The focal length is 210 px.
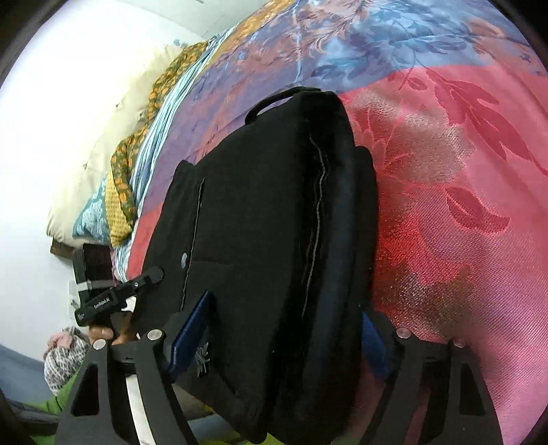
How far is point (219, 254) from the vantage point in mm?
110

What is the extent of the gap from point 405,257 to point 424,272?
12 mm

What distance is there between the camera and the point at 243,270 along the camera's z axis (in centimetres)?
9.4

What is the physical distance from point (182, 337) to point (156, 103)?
1.307 meters

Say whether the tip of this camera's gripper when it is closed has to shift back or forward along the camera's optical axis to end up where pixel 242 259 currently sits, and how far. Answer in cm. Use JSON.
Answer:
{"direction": "back", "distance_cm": 3.3}

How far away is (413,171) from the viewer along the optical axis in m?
0.093

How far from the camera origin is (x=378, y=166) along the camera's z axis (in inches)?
4.35

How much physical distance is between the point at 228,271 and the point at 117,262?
2.841ft

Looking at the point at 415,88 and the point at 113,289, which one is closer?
the point at 415,88

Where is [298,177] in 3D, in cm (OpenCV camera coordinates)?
(0.8, -2.3, 8.3)

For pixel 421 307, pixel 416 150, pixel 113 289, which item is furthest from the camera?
pixel 113 289

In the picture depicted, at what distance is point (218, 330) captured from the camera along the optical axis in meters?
0.099

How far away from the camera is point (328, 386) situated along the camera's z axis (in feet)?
0.227

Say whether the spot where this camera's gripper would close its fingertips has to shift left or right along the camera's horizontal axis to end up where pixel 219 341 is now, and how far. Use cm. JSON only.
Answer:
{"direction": "left", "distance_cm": 3.1}

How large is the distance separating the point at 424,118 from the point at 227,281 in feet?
0.493

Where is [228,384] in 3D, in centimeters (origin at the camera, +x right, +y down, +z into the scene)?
(-2.5, 7.6, 8.6)

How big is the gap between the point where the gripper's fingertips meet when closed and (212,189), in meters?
0.078

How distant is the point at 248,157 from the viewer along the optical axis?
0.105m

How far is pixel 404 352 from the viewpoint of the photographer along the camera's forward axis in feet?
0.173

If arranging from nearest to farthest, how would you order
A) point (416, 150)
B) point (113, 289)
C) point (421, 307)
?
1. point (421, 307)
2. point (416, 150)
3. point (113, 289)

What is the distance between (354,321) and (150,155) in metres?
0.922

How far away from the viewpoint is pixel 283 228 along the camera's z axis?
0.084 m

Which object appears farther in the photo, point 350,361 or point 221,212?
point 221,212

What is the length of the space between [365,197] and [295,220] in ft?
0.142

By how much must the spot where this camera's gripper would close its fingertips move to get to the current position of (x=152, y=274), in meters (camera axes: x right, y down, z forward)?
(-0.146, 0.010, 0.082)

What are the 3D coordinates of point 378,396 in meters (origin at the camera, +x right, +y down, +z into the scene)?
(0.044, 0.071, 0.064)
